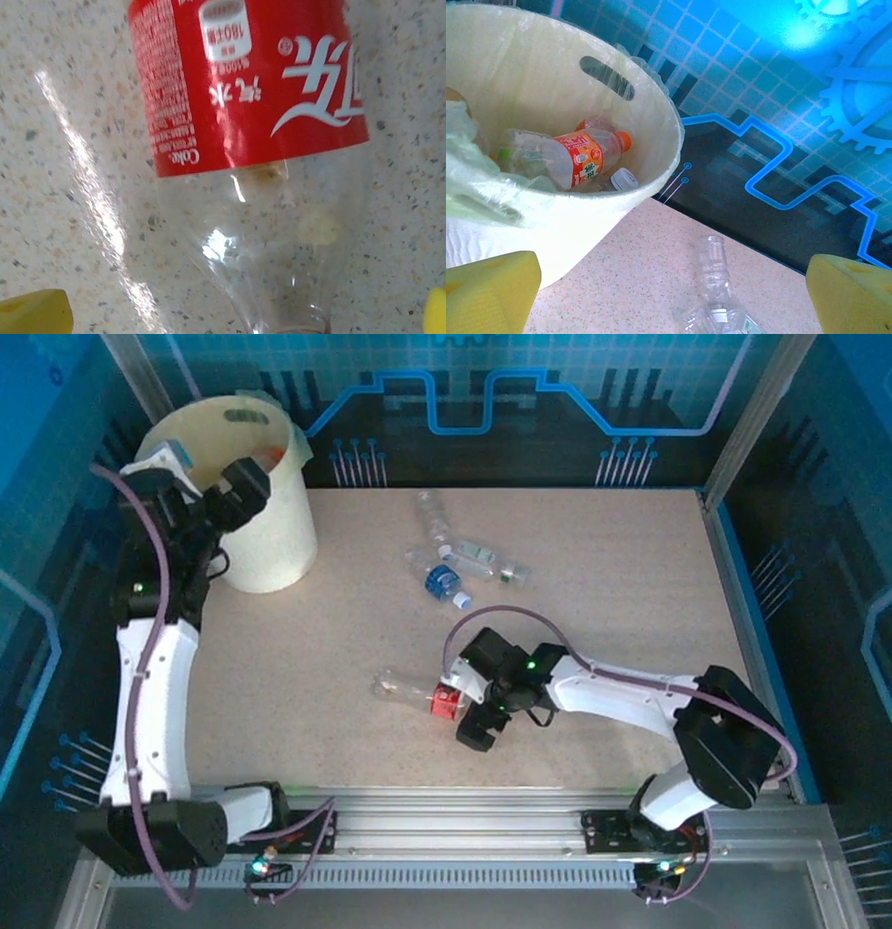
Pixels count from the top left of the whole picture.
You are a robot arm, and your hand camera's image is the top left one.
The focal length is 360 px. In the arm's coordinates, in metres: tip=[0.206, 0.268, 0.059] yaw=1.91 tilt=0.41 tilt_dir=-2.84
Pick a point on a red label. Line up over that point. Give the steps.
Red label: pixel (239, 61)
Spot straight below the gripper: (245, 287)
Gap right in the image ≈ -0.002 m
Gap up in the image ≈ 0.059 m
Image right, in the arm's axes = (cos(yaw), sin(yaw)) = (cos(1.91), sin(1.91)) = (-0.333, 0.943)
Image up, in the arm's axes = (-sin(yaw), cos(yaw)) = (-0.943, -0.333)
Move = gap right × image right + gap up × image up = -0.002 × (-0.333, 0.943) + 0.059 × (-0.943, -0.333) = (-0.055, -0.022) m
New position = tip + move = (0.206, 0.268) + (-0.055, -0.022) = (0.151, 0.246) m
Distance to move = √((-0.055)² + (-0.022)²) = 0.059 m
Lined up before moving (within 0.02 m)? 0.059 ≥ 0.02, so no
